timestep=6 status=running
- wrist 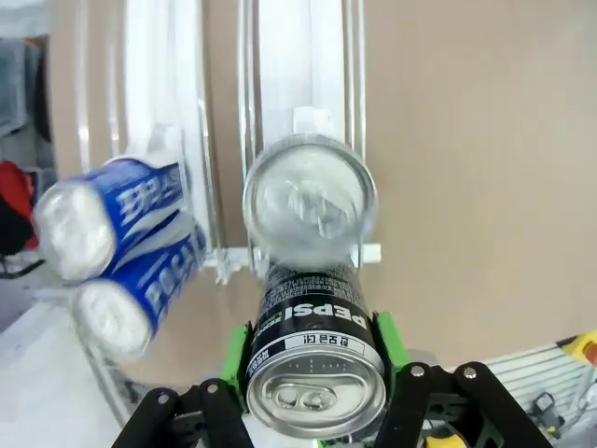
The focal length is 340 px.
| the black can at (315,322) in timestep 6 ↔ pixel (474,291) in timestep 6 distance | 265 mm. |
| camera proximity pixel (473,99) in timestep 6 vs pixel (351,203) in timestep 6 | Pixel (351,203) in timestep 6. |
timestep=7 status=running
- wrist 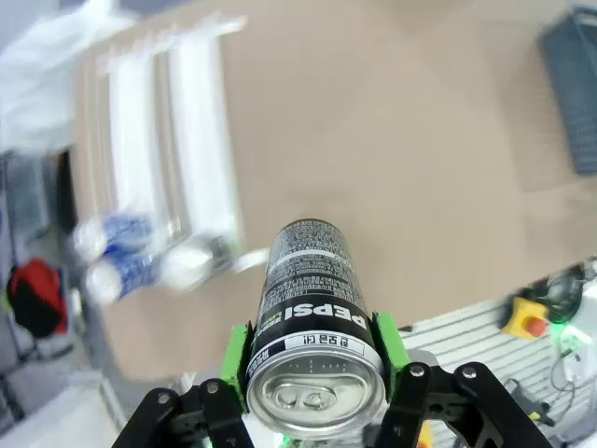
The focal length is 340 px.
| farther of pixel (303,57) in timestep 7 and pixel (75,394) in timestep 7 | Pixel (75,394) in timestep 7. |
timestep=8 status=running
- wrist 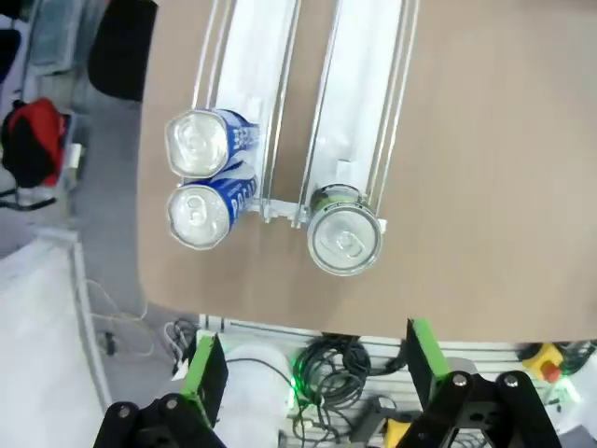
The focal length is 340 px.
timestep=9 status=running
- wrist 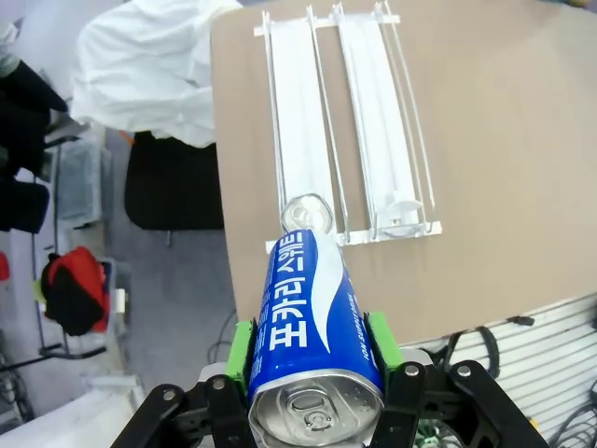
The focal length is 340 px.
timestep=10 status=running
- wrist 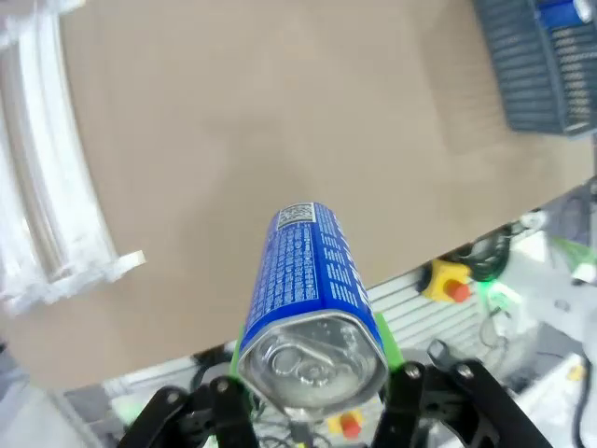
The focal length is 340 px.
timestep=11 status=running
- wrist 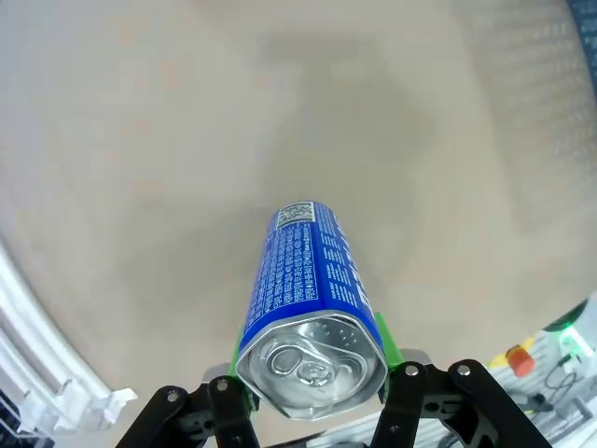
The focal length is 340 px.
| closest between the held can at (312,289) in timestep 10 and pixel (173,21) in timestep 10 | The held can at (312,289) in timestep 10. |
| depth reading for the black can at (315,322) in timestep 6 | 119 mm. |
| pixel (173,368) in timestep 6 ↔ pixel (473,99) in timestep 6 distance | 412 mm. |
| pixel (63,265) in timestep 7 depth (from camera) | 1303 mm. |
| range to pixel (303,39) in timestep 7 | 456 mm. |
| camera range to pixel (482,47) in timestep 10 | 427 mm. |
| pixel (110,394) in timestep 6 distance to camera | 1480 mm. |
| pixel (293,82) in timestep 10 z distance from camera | 385 mm. |
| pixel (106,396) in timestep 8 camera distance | 1683 mm. |
